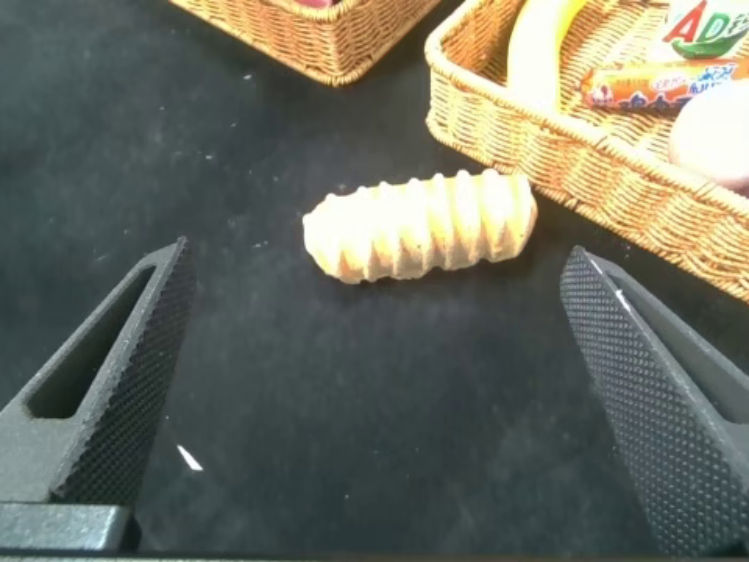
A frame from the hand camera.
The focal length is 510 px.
Q: Not the length, the width: how wide is the spiral bread roll at (390,231)? No need to be exact. Spell it out.
A: six centimetres
Q: How long is the spiral bread roll at (390,231) in reality? No need to be exact. Spell it out.
A: fourteen centimetres
